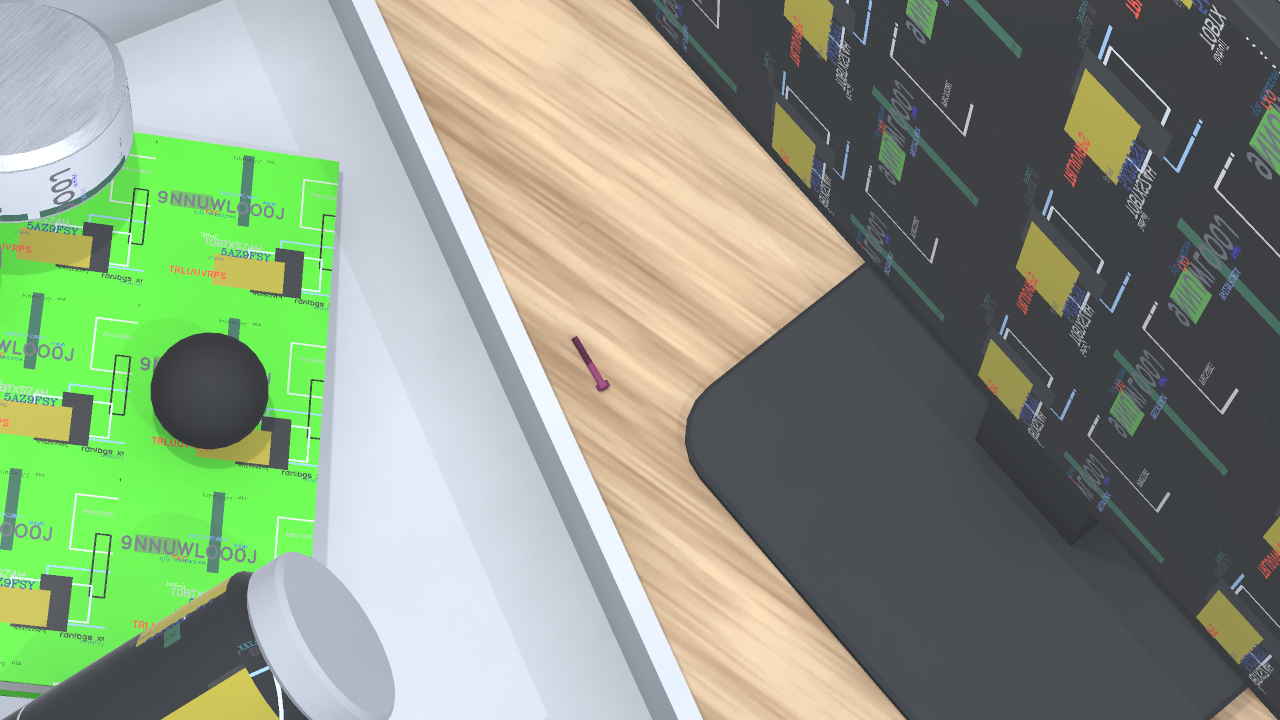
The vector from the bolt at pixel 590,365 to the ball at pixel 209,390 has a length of 16.4 centimetres.
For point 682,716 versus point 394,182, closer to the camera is point 682,716.
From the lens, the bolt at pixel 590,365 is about 108.4 centimetres away.
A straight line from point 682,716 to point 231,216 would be 28.8 centimetres long.
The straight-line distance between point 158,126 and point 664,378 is 23.1 centimetres.
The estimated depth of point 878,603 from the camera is 104.7 centimetres.
